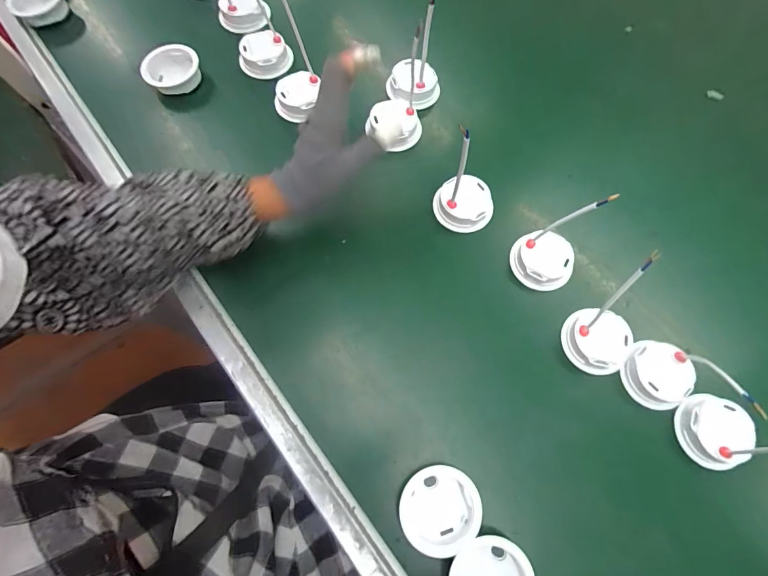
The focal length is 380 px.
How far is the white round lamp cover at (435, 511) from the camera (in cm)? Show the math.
Opposite edges: (439, 464), (439, 559)
True size ≈ 8.8 cm
Size in pixels = 559 - 464 = 95 px
Depth = focal length · true size / size in pixels = 380 · 8.8 / 95 = 35.2 cm
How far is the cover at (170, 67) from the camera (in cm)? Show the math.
Opposite edges: (139, 71), (201, 71)
True size ≈ 8.4 cm
Size in pixels = 201 - 139 = 62 px
Depth = focal length · true size / size in pixels = 380 · 8.4 / 62 = 51.5 cm
